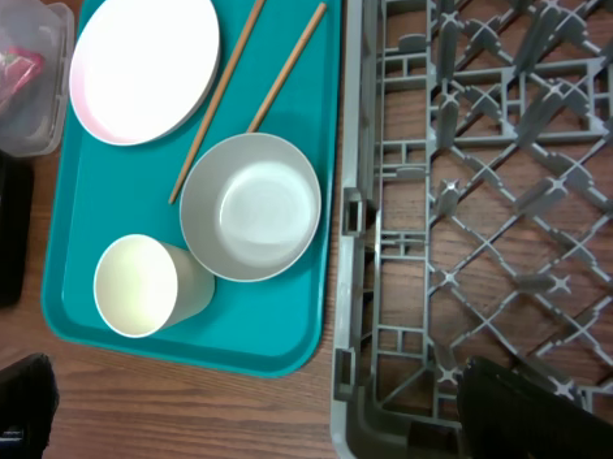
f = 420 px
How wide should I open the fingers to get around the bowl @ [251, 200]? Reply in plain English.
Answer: I'd estimate 11.6cm.
